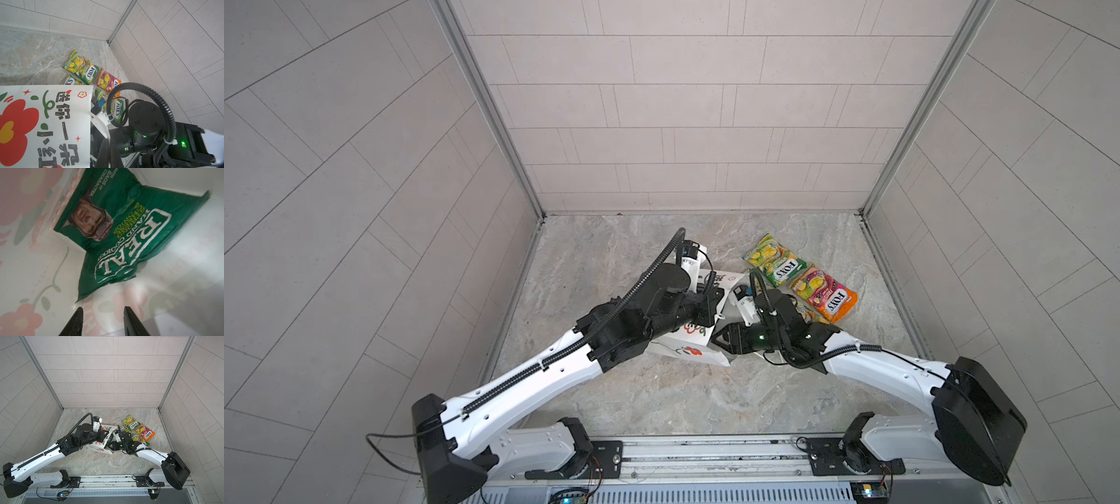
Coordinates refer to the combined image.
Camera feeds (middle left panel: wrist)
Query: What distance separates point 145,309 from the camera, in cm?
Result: 16.8 cm.
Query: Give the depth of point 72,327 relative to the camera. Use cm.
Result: 6.2 cm.
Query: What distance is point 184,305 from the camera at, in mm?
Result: 142 mm.
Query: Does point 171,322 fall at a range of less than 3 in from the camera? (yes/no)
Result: No.
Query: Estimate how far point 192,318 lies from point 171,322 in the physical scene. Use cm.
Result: 2.6 cm.
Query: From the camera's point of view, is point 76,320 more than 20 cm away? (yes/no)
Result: No.
